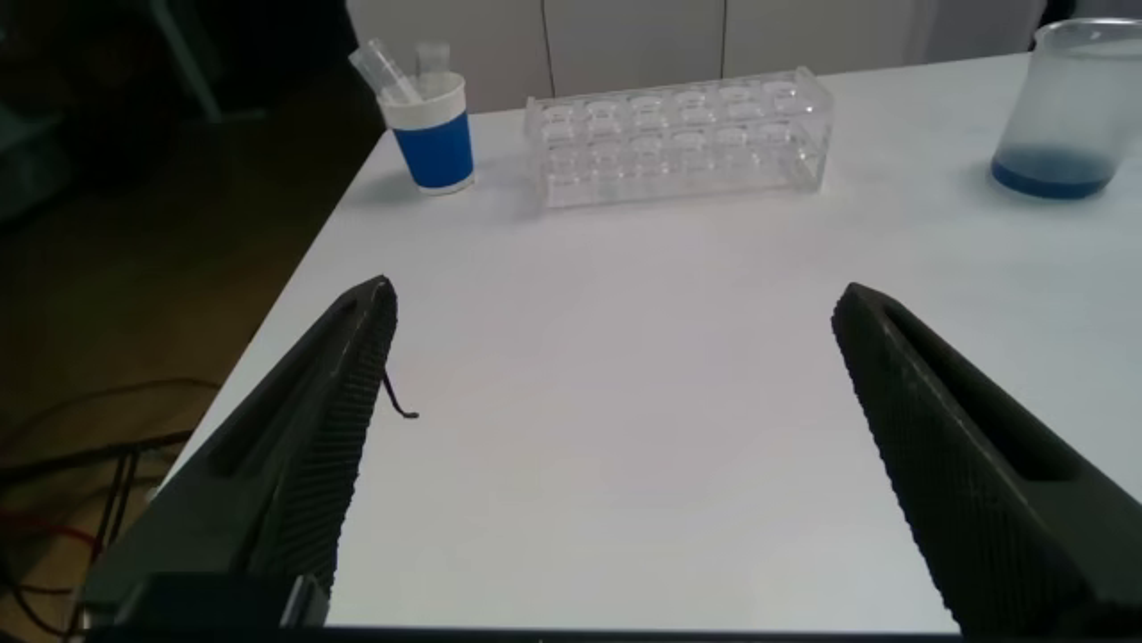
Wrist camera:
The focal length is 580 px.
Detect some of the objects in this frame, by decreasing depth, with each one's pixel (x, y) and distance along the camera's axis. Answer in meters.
- blue and white paper cup: [432, 134]; 0.502 m
- clear plastic test tube: [372, 59]; 0.481 m
- clear cup with blue liquid: [1073, 122]; 0.387 m

